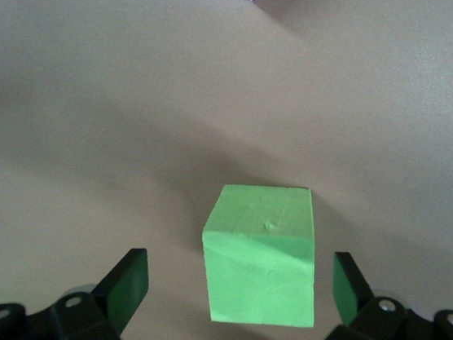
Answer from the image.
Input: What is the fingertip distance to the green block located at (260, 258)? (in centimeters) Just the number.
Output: 1.1
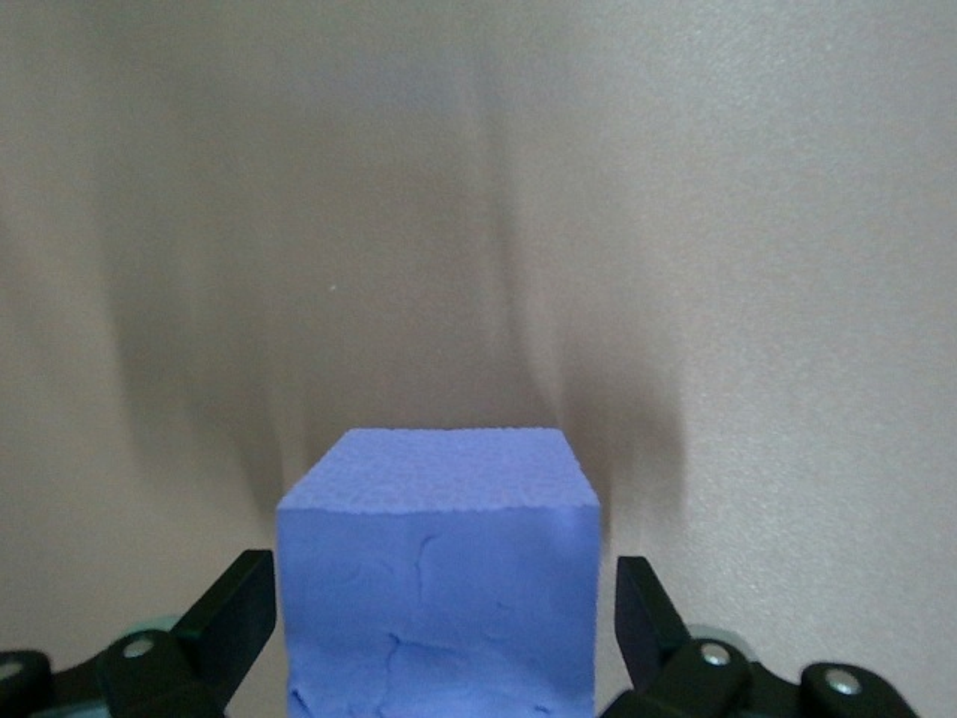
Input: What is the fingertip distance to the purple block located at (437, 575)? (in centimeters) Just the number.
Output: 6.5
